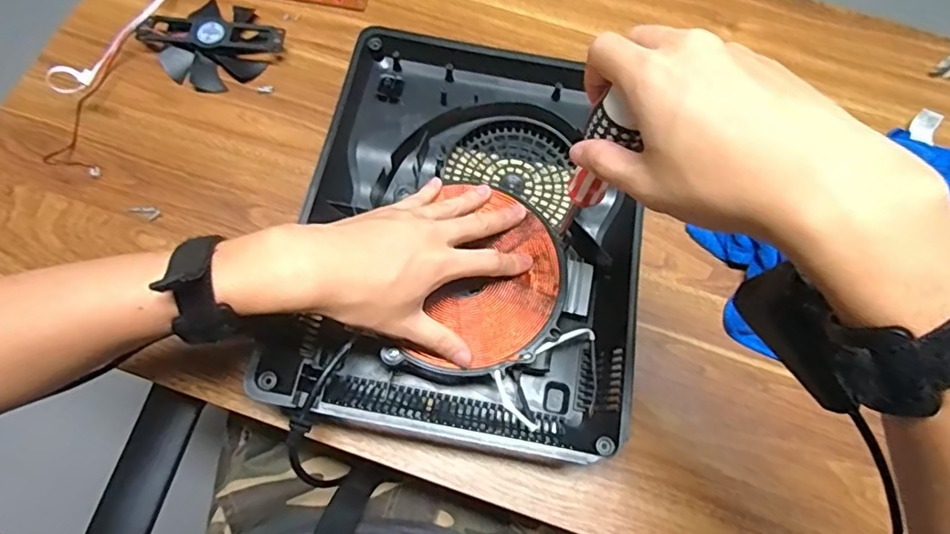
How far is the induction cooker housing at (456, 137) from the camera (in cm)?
47.5
